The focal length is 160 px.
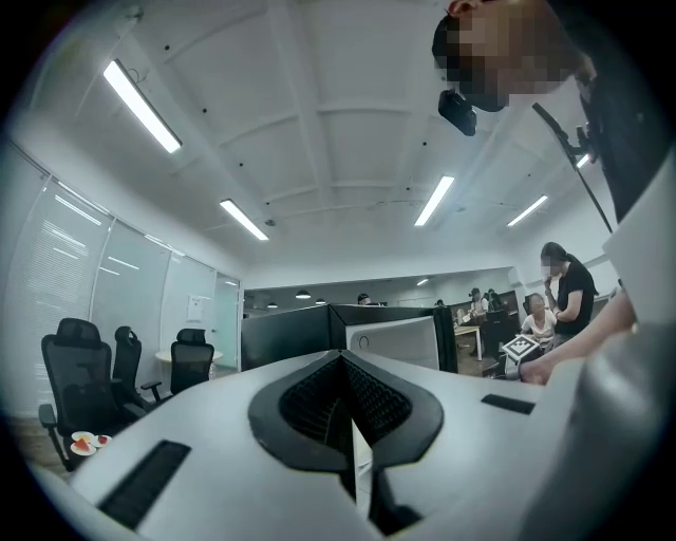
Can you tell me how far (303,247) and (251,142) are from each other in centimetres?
258.7

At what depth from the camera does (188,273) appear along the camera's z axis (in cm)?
237.6

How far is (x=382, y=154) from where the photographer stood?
229.5 centimetres

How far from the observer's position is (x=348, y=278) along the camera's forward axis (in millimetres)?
3712

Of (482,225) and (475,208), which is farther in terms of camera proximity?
(482,225)

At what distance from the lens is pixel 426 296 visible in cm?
414.9

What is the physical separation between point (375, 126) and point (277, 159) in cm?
165.2

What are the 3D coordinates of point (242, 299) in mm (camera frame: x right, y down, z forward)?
(-2483, 698, 3802)

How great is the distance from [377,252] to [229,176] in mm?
3449

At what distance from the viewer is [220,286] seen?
3285 millimetres

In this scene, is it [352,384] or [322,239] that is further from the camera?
[322,239]

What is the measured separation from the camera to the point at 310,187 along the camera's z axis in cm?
295.8

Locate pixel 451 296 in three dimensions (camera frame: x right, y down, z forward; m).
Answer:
(3.270, 0.670, 3.972)

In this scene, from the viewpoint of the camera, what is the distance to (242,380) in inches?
2.56

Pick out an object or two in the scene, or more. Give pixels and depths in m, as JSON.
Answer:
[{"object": "ceiling", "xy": [339, 127], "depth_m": 1.864}]

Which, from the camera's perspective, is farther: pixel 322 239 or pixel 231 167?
pixel 322 239

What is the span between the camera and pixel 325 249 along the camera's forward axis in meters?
3.943

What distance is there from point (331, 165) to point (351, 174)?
0.433 meters
